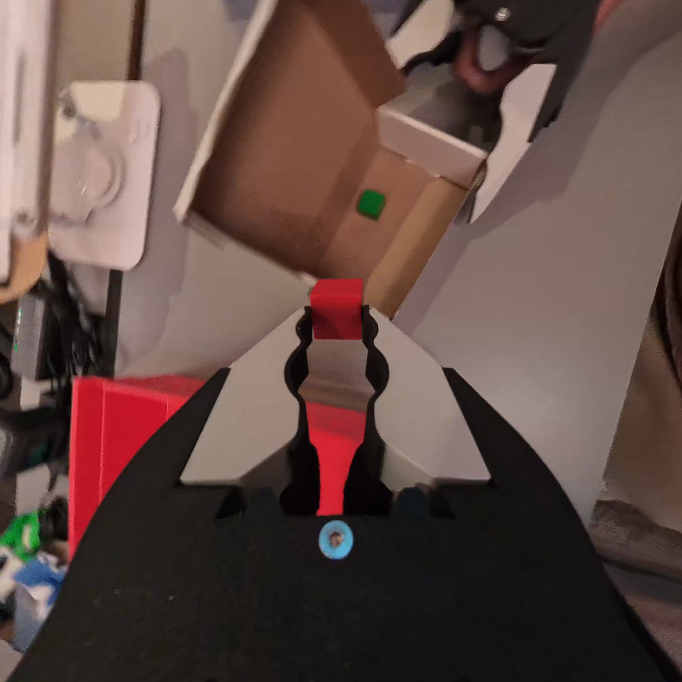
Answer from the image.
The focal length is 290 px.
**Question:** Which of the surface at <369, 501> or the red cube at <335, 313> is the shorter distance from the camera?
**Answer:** Looks like the red cube at <335, 313>.

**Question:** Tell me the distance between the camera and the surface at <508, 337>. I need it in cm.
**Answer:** Maybe 27.4 cm.

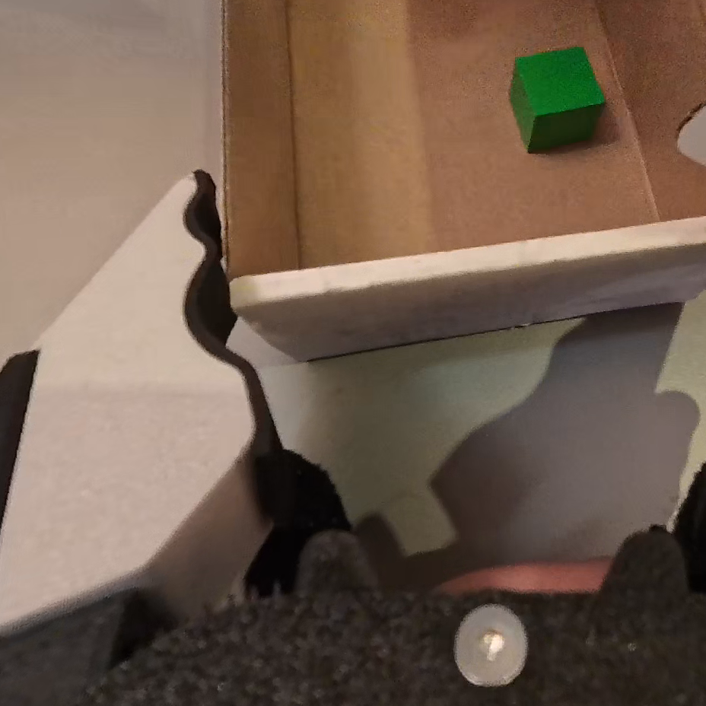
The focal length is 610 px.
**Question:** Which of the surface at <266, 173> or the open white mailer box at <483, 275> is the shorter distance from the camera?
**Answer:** Looks like the open white mailer box at <483, 275>.

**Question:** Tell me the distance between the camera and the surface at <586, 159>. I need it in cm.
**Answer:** Maybe 16.1 cm.

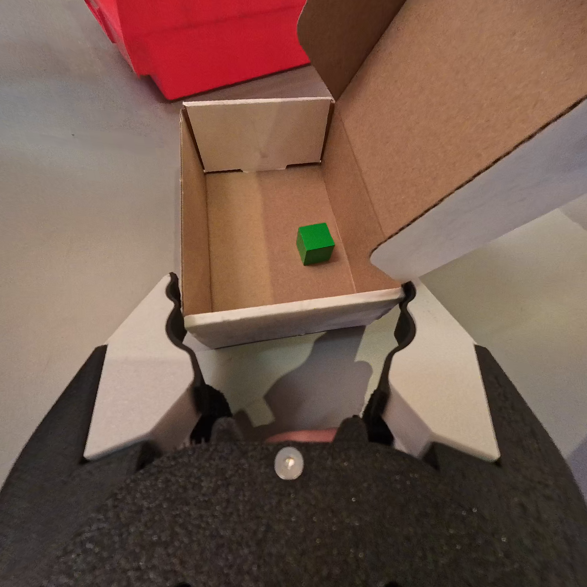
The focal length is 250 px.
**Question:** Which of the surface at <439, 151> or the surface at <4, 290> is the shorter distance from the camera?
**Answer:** Looks like the surface at <439, 151>.

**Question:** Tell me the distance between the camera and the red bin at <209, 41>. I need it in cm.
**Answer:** Maybe 21.7 cm.

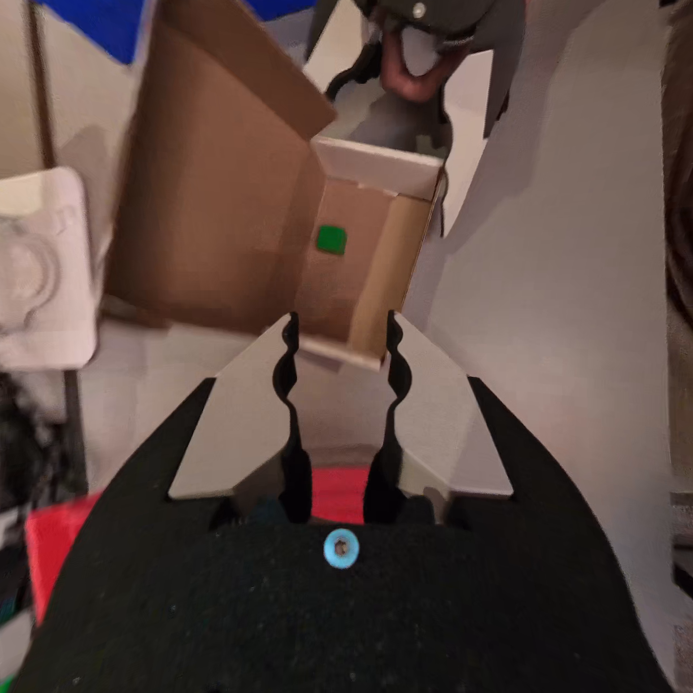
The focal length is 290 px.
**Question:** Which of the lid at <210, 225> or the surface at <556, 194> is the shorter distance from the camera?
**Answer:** Looks like the lid at <210, 225>.

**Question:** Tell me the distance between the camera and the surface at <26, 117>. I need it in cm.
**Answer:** Maybe 33.8 cm.

